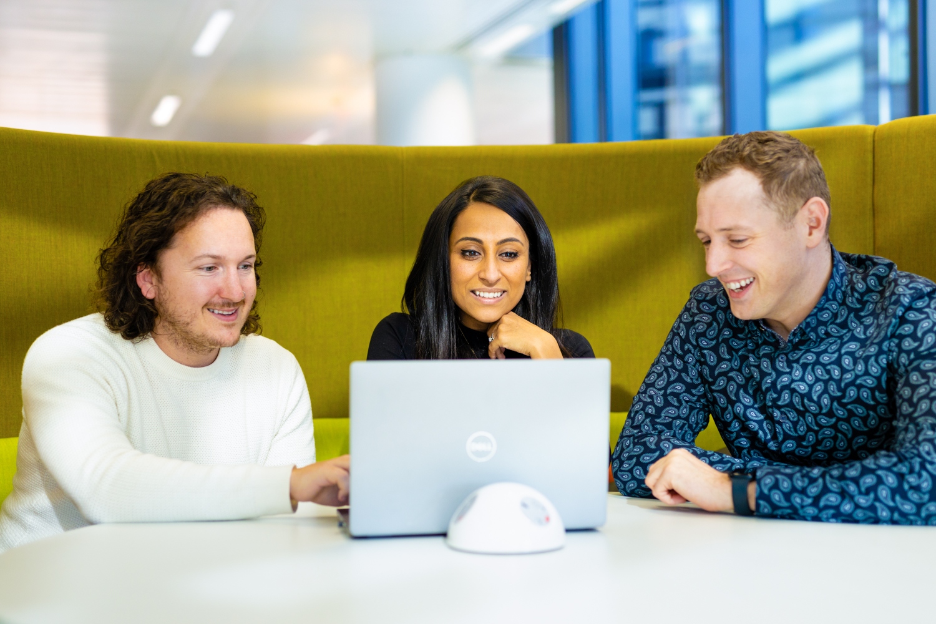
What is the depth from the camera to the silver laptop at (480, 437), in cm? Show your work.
Opposite edges: (350, 447), (607, 447)
True size parallel to the image plane ≈ 33.6 cm
Size in pixels = 607 - 350 = 257 px
Focal length ≈ 810 px
Depth = focal length × true size / size in pixels = 810 × 33.6 / 257 = 105.9 cm
